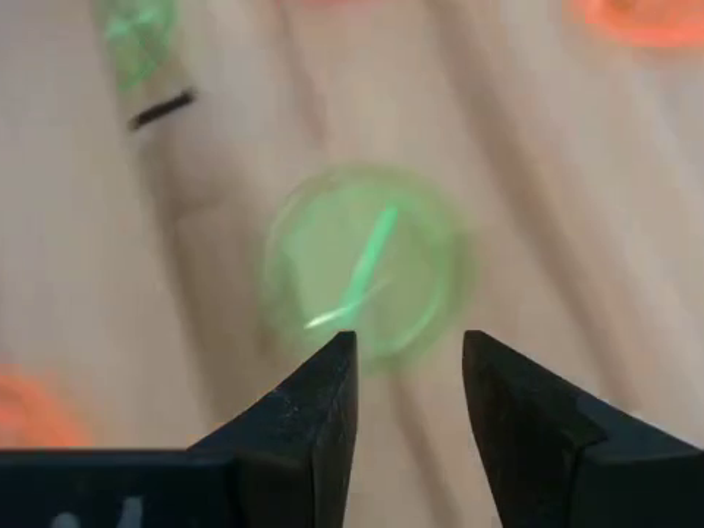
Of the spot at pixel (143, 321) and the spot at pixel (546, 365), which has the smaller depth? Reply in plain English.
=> Measured from the camera, the closer of the spot at pixel (143, 321) and the spot at pixel (546, 365) is the spot at pixel (546, 365).
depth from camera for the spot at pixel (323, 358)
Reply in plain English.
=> In this image, the depth of the spot at pixel (323, 358) is roughly 8.8 centimeters.
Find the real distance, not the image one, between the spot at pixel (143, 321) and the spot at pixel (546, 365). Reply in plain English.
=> Measured in 3D, the distance from the spot at pixel (143, 321) to the spot at pixel (546, 365) is 29.6 centimeters.
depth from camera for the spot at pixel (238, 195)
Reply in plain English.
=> The spot at pixel (238, 195) has a depth from the camera of 38.5 centimeters.
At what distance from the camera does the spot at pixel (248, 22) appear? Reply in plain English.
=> From the viewpoint of this photo, the spot at pixel (248, 22) is 43.0 centimeters away.
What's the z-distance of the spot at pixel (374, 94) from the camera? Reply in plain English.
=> The camera sees the spot at pixel (374, 94) at a depth of 39.3 centimeters.
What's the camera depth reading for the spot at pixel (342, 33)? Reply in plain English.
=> As far as I can tell, the spot at pixel (342, 33) is 41.4 centimeters from the camera.
